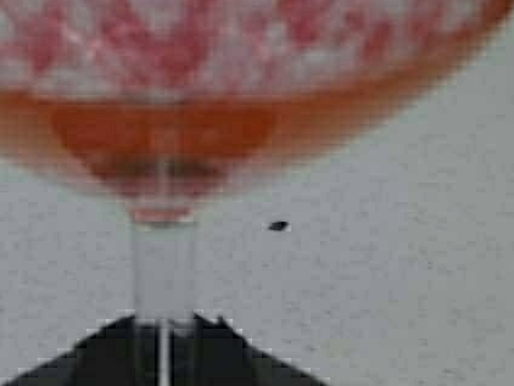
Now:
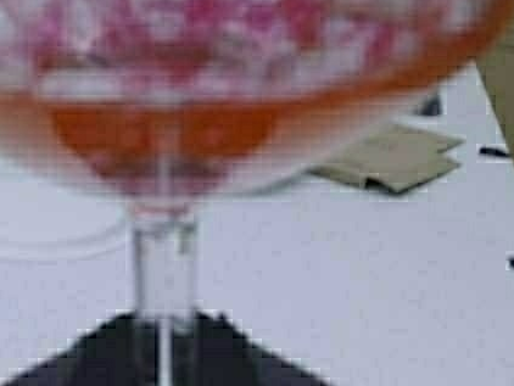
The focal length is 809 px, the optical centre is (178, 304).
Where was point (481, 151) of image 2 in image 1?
out of view
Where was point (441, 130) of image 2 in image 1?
out of view
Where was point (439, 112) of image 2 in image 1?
out of view
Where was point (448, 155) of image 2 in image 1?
out of view
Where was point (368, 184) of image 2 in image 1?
out of view
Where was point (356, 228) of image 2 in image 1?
out of view
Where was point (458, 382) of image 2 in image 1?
out of view
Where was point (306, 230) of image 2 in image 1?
out of view
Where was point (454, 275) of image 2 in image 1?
out of view
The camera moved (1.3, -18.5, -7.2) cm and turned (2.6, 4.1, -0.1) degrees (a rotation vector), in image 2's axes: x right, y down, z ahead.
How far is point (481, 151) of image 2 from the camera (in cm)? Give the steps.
Same point in image 1: out of view, so can't triangulate
Depth by eye: about 106.6 cm
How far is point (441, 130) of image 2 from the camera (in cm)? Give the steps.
Same point in image 1: out of view, so can't triangulate
Depth by eye: about 116.2 cm
